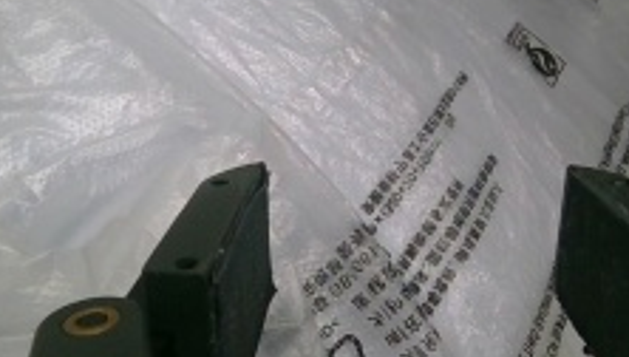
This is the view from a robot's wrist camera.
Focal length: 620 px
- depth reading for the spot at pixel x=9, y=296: 116 mm
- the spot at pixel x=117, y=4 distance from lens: 153 mm
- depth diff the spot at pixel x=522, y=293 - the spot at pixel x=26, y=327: 41 mm
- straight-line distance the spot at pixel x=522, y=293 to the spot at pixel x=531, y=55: 83 mm
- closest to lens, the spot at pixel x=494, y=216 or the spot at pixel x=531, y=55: the spot at pixel x=494, y=216
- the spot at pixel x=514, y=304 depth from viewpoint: 152 mm
